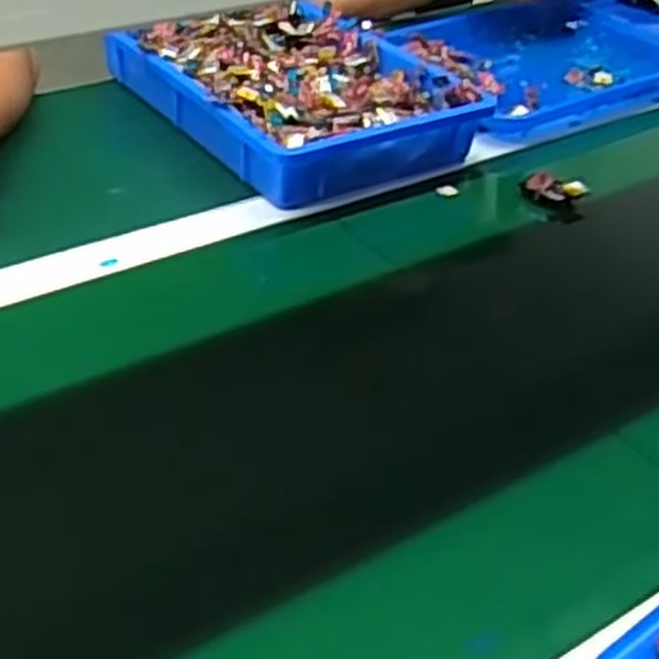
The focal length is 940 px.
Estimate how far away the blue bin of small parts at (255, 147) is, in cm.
92.0
